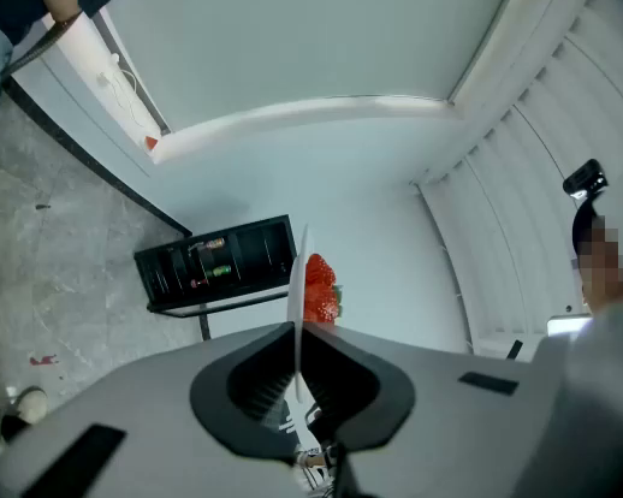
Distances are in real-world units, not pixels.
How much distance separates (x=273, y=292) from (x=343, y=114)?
1300 millimetres

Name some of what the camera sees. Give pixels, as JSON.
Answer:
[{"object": "plate", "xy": [296, 278]}, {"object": "strawberries", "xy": [321, 288]}]

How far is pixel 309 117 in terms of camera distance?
2.779 feet

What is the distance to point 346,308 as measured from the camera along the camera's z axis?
1689mm

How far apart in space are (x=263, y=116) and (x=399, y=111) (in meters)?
0.846

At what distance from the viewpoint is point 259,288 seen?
3.334 ft

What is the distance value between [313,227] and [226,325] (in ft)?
4.275

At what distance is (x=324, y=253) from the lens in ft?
5.863

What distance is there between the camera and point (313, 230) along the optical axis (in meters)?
1.831

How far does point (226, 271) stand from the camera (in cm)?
115.5

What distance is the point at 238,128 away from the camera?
79.7 cm

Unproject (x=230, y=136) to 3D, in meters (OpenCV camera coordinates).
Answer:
(-0.419, -0.587, 0.791)

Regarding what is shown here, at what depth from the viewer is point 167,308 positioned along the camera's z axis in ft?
3.077

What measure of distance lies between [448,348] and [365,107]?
2397mm

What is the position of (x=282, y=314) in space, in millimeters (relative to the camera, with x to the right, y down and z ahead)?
(-273, 623, 1659)
